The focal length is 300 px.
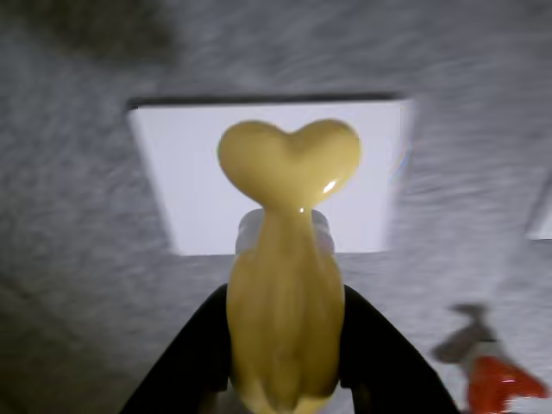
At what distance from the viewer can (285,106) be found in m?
0.22

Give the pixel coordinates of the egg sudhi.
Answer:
[286, 285]
